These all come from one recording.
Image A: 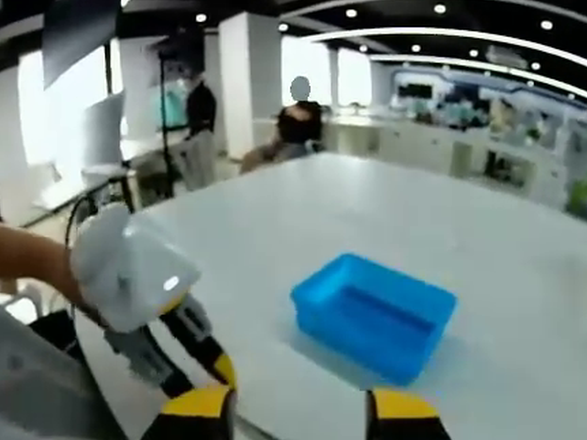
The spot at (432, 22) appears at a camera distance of 3.29 m.
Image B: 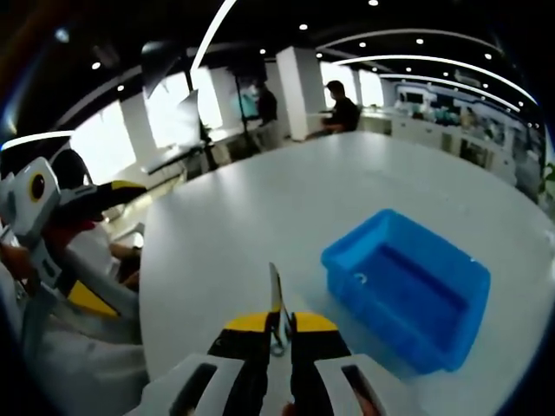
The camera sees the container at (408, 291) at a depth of 0.16 m.
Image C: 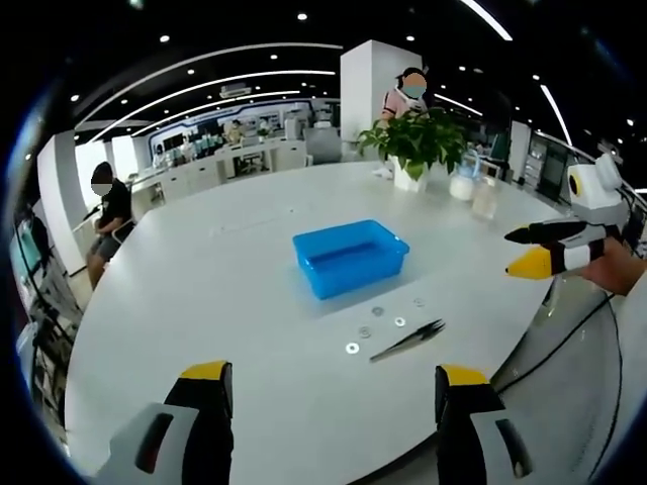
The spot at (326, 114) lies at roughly 4.47 m from the camera.
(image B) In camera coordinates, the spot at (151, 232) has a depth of 0.37 m.
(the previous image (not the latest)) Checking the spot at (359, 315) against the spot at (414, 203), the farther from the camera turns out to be the spot at (414, 203).
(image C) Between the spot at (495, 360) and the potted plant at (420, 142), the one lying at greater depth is the potted plant at (420, 142).
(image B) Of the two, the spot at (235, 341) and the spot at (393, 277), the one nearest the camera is the spot at (235, 341).
